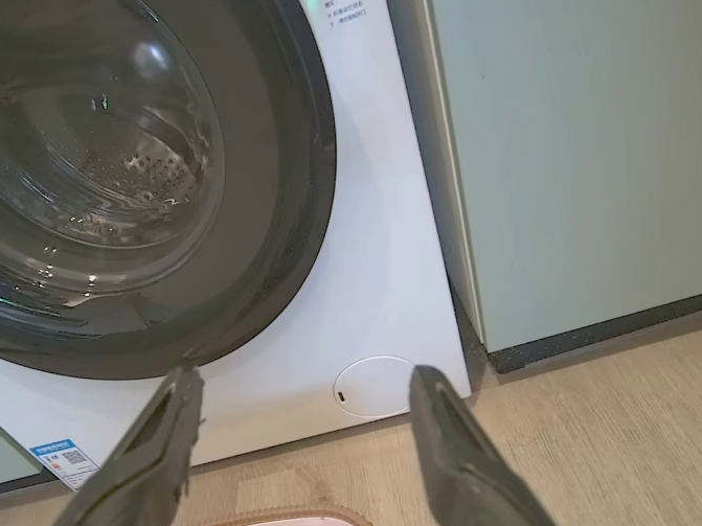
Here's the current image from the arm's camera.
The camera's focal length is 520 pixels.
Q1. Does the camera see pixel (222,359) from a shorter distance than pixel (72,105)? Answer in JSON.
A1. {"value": false}

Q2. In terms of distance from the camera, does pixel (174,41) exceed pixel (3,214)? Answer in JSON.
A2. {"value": false}

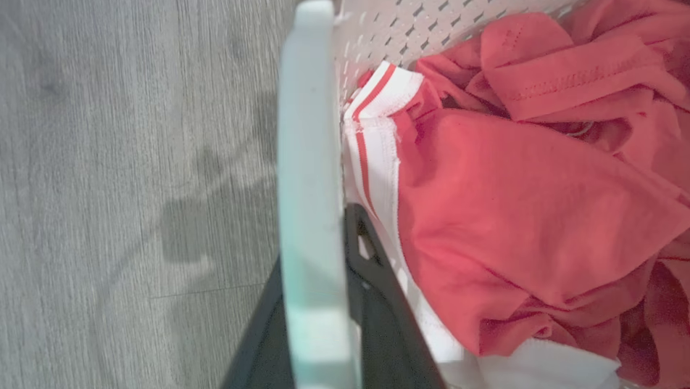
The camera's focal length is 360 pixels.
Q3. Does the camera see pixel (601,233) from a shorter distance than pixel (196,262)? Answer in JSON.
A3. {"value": true}

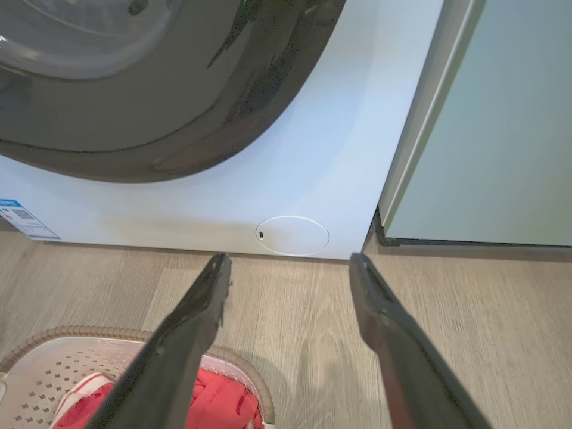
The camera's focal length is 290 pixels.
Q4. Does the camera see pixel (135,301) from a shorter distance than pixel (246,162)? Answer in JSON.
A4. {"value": false}

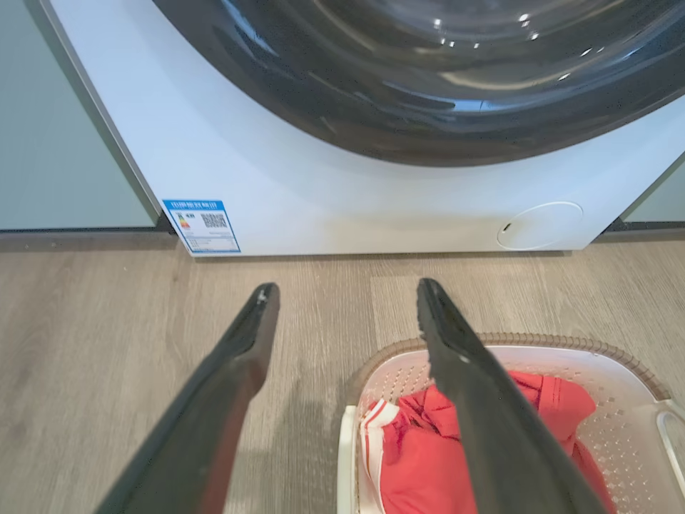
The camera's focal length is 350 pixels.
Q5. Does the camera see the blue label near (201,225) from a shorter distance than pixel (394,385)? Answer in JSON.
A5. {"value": false}

